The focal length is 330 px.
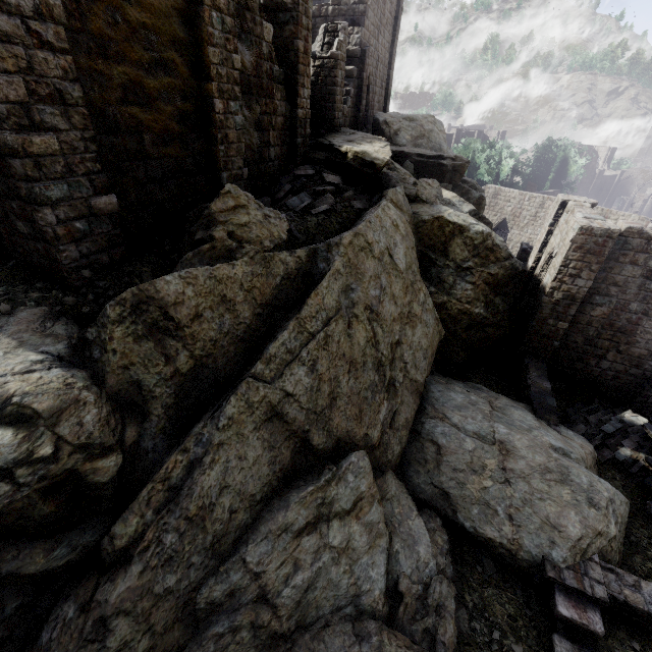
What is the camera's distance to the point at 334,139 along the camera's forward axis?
1534 cm

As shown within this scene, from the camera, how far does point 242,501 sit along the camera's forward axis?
5.59 meters

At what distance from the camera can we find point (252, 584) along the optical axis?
5.35 metres

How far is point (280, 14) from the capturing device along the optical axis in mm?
11031

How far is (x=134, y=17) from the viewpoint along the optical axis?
6016 mm

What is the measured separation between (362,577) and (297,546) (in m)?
1.64

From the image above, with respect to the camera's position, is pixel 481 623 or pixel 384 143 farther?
pixel 384 143

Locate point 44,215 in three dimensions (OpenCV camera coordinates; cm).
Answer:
(-447, -175, 517)

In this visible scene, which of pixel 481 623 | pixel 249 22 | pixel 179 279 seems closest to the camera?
pixel 179 279

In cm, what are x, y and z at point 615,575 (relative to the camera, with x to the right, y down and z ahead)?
(691, 594, 777)

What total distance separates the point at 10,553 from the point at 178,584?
2.07m

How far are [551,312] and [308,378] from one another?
12.4 metres

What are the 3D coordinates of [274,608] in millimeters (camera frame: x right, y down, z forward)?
(-849, 4668, 5383)

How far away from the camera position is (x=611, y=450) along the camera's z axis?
12062 millimetres

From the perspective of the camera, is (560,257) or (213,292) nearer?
(213,292)

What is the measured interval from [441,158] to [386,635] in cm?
2279

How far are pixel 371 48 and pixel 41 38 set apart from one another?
22303 millimetres

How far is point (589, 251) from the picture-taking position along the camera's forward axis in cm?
1240

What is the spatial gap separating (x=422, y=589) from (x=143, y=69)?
12132 mm

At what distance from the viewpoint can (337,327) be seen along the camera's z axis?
312 inches

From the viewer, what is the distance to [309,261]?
848 cm

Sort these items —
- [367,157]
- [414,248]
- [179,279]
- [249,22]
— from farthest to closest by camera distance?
[367,157], [414,248], [249,22], [179,279]

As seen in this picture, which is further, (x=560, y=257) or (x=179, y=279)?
(x=560, y=257)
